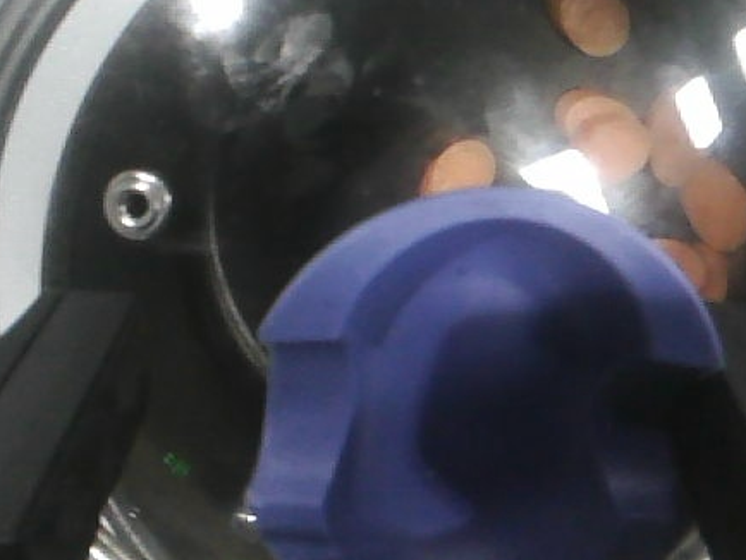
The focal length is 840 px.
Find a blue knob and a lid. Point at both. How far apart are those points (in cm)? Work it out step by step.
Blue knob: at (459, 461), depth ≈ 10.1 cm
Lid: at (346, 6), depth ≈ 21.9 cm
Difference across the image ≈ 7.9 cm
Depth difference = 21.9 - 10.1 = 11.8 cm
Total distance = sqrt(difference across the image^2 + depth difference^2) = sqrt(7.9^2 + 11.8^2) = 14.2 cm
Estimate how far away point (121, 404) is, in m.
0.098
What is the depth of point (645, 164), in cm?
23.2
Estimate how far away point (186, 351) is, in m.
0.222
